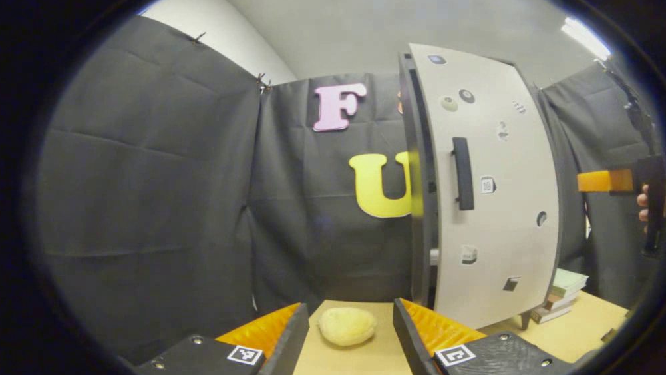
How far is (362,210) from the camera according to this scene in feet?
3.040

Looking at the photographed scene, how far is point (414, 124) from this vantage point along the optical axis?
0.486 metres

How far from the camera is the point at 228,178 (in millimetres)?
965

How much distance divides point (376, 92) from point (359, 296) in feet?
4.099

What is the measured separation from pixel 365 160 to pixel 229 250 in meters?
0.800

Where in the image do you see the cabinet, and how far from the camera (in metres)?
(422, 182), 0.458 metres

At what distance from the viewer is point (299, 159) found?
1.049 meters

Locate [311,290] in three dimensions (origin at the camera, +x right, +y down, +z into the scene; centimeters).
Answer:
(-12.4, 59.6, 97.8)

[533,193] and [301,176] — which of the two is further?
[301,176]

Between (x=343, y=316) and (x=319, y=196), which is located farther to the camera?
(x=319, y=196)

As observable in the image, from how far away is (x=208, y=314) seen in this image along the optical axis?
642mm

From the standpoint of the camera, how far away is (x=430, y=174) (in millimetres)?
459

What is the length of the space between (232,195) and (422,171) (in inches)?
34.50

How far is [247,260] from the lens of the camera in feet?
3.178

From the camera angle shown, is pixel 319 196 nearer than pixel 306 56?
Yes

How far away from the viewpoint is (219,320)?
2.221ft

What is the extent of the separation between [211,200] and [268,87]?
0.933 meters

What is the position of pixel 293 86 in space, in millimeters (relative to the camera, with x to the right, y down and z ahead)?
(-264, -740, 1217)
